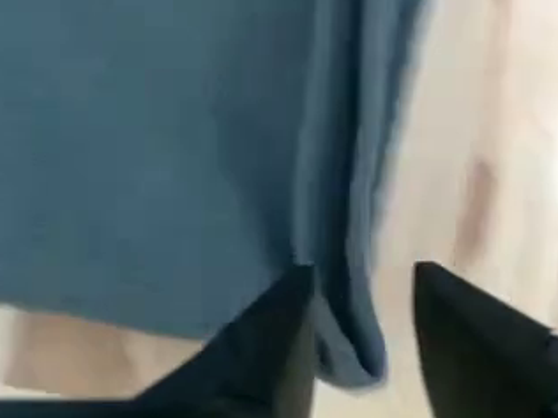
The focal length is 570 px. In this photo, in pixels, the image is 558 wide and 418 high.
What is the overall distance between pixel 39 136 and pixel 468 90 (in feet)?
0.469

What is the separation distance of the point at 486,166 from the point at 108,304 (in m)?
0.136

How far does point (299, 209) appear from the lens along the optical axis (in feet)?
0.612

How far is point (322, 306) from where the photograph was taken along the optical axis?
0.187m

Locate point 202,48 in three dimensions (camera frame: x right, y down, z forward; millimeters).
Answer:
(-24, -52, 184)

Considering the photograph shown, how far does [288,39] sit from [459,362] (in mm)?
134

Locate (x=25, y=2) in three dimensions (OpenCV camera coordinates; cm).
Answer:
(-7.7, -6.3, 17.8)

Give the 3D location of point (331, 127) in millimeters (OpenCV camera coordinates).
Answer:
(18, -27, 188)

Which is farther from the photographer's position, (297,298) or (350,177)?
(350,177)

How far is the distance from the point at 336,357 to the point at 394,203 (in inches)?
2.18

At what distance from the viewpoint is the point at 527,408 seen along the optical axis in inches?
2.41

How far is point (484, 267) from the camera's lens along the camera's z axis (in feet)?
0.658

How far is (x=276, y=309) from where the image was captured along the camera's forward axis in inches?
3.22

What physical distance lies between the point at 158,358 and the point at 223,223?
49 mm

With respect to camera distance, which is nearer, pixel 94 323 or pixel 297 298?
pixel 297 298

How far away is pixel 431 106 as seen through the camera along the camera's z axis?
0.644 ft

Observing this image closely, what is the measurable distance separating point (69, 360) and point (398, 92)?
138 mm

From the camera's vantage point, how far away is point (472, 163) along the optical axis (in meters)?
0.199

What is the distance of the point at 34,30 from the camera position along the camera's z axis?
0.585ft

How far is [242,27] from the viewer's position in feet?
0.609

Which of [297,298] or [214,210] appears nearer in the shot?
[297,298]
